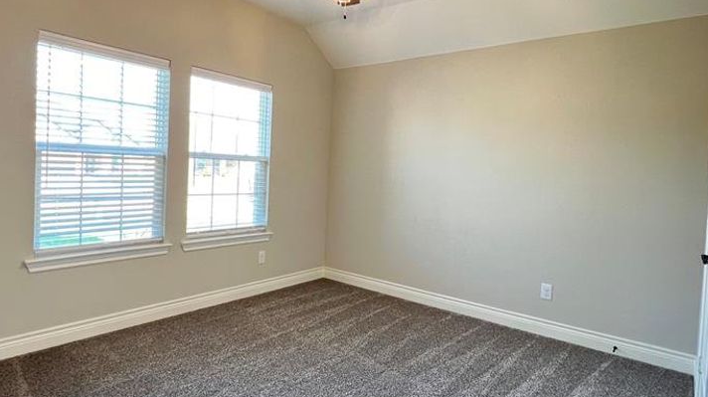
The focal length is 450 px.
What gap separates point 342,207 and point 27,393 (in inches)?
124

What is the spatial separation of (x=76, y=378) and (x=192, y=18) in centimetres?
267

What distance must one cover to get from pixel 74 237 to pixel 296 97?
237cm

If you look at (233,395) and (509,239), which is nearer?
(233,395)

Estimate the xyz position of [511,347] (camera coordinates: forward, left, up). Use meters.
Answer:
(3.34, -1.14, -1.08)

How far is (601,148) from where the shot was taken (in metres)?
3.39

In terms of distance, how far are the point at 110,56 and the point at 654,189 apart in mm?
3902

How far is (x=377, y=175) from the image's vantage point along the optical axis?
464 cm

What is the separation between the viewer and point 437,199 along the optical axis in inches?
166

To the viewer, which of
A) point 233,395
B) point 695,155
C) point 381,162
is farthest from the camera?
point 381,162

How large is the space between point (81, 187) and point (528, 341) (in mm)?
3418

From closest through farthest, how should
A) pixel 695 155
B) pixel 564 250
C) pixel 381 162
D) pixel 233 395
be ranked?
pixel 233 395
pixel 695 155
pixel 564 250
pixel 381 162

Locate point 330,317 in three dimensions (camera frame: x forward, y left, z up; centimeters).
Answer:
(378, 20, -99)

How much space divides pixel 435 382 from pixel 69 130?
2839 mm

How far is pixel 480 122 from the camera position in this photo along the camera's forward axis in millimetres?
3933

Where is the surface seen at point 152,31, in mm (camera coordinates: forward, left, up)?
(3290, 1514, 1256)

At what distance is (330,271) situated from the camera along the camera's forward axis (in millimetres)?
5015

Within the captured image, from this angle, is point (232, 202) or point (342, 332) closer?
point (342, 332)

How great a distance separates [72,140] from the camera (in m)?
2.93

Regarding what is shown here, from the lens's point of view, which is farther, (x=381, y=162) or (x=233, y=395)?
(x=381, y=162)

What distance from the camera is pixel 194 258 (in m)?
3.78

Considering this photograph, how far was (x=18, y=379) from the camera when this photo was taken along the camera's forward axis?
98.5 inches

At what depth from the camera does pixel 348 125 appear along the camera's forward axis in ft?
15.8
